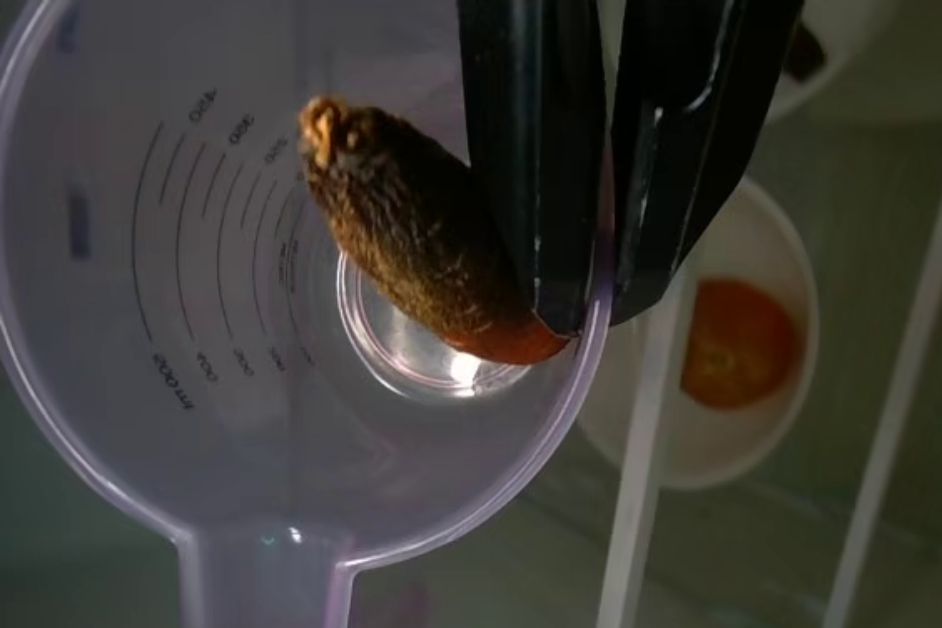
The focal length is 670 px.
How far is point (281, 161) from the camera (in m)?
0.142
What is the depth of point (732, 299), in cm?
33.4
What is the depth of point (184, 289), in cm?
13.7
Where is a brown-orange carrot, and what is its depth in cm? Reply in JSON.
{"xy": [410, 226], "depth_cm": 8.4}
